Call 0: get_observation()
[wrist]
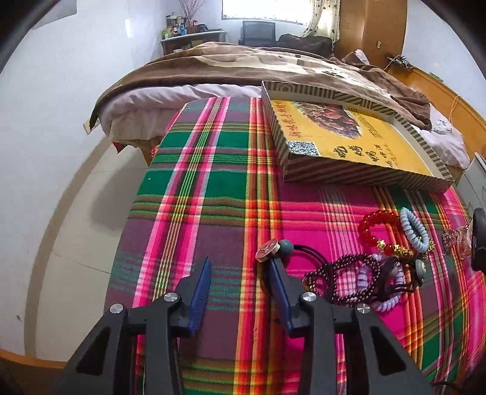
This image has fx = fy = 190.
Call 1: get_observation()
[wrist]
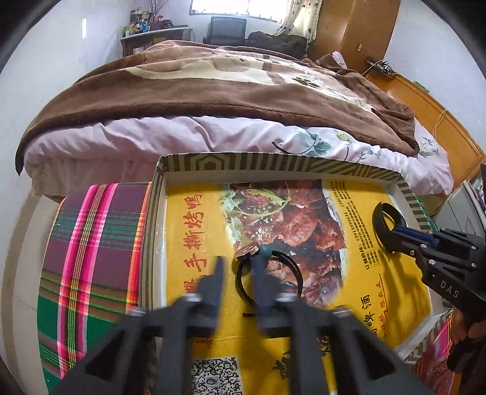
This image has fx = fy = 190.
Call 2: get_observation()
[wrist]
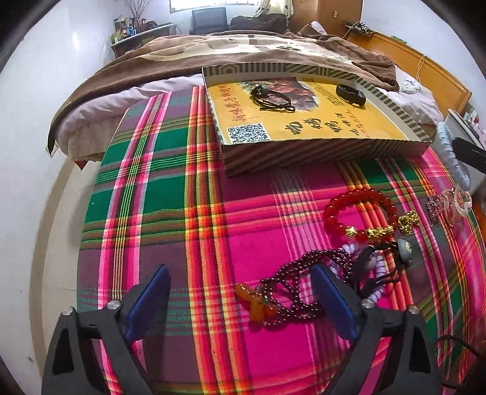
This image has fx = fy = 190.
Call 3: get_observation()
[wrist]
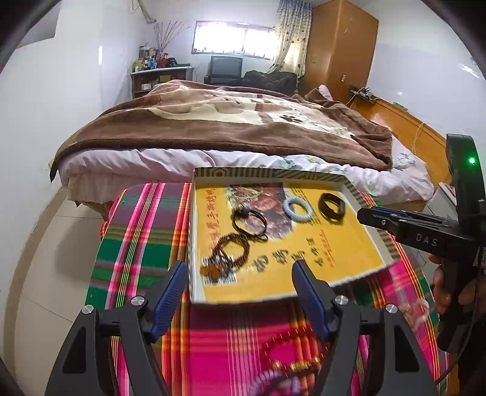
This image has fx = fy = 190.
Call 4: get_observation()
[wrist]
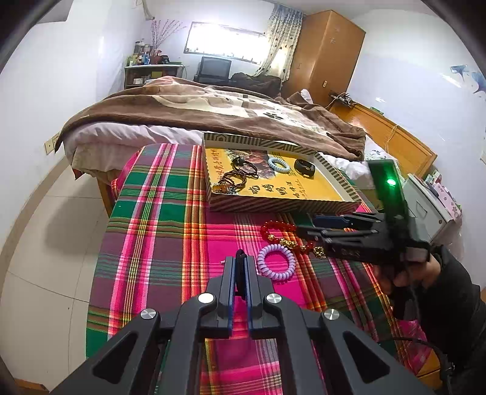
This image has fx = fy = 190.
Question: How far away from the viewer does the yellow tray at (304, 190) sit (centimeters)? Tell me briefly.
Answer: 37.5 centimeters, roughly.

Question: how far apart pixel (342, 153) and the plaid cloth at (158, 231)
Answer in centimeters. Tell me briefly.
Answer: Best guess: 105.1 centimeters.

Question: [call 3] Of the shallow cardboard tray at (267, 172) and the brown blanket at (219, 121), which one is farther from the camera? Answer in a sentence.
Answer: I'd go with the brown blanket.

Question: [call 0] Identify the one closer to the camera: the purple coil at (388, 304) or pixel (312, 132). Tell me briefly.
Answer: Going with the purple coil at (388, 304).

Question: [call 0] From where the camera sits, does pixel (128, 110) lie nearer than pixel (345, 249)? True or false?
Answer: false

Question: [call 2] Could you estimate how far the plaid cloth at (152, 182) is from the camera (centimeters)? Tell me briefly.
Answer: Close to 15.5 centimeters.

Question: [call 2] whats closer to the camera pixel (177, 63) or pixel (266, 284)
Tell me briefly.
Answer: Going with pixel (266, 284).

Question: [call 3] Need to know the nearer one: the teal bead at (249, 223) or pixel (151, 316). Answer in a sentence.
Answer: Pixel (151, 316) is in front.

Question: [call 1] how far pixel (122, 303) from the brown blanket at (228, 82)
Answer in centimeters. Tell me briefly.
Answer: About 60.9 centimeters, straight-line.

